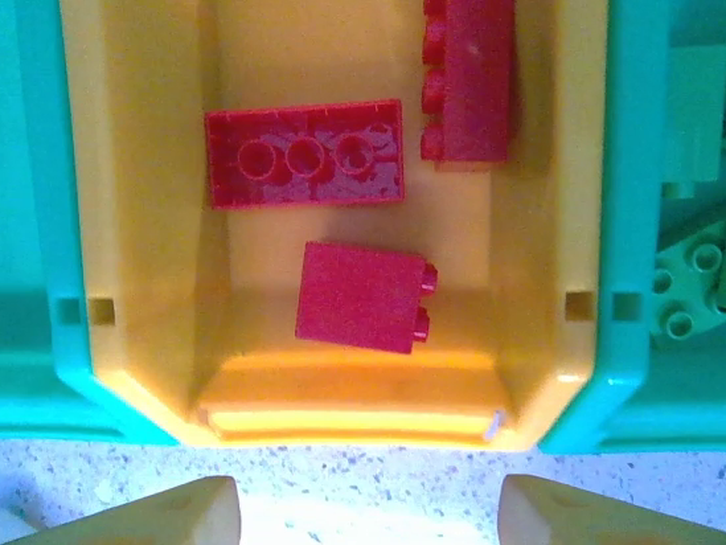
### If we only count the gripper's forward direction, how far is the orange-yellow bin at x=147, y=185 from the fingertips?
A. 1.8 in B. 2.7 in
B.

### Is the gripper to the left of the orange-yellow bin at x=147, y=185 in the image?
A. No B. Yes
A.

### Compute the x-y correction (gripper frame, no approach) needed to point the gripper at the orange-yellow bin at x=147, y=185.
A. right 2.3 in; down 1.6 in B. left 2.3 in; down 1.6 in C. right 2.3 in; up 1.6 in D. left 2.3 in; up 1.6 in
D.

